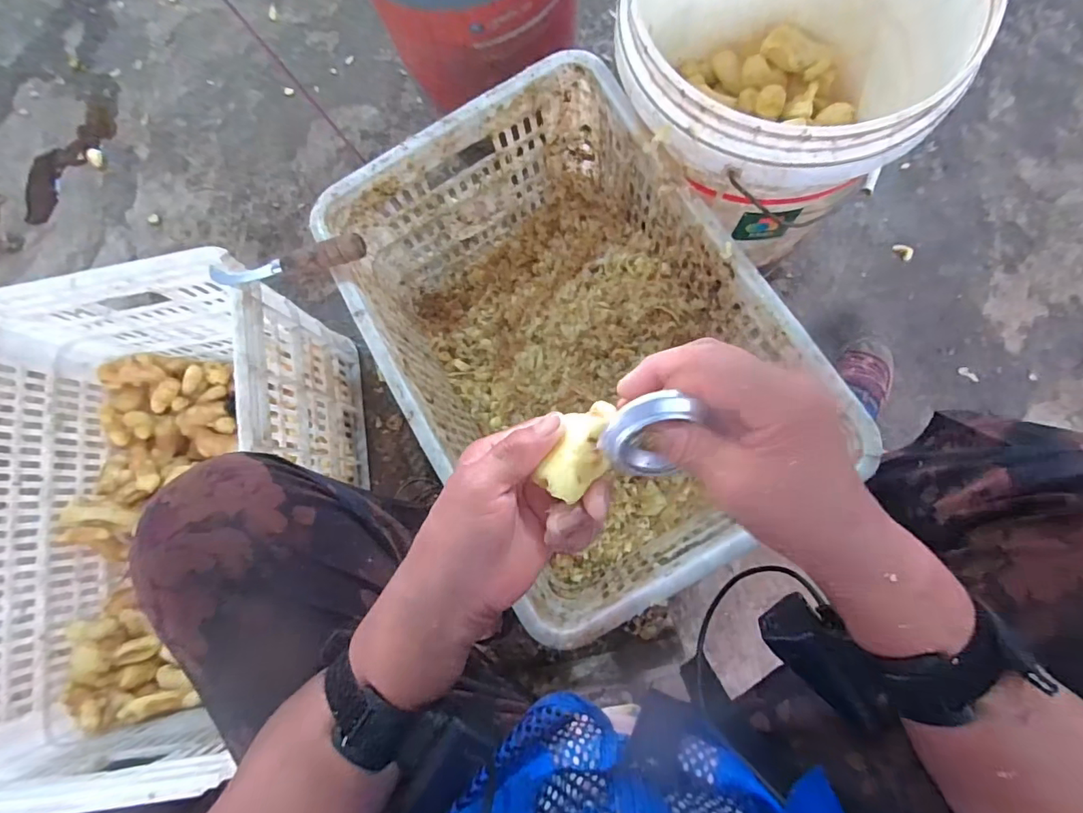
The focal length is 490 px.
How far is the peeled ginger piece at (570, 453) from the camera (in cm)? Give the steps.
Edges: (605, 401), (558, 499)
Real span across the line of sight ~ 6.4 cm
Apparent span = sqrt((605 - 558)**2 + (499 - 401)**2) = 109 px
Depth = focal length * real span / apparent span = 490 * 6.4 / 109 = 28.8 cm
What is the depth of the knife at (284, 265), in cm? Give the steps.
Edges: (215, 282), (366, 245)
Real span across the line of sight ~ 16.5 cm
Apparent span = sqrt((366 - 215)**2 + (282 - 245)**2) = 155 px
Depth = focal length * real span / apparent span = 490 * 16.5 / 155 = 52.2 cm
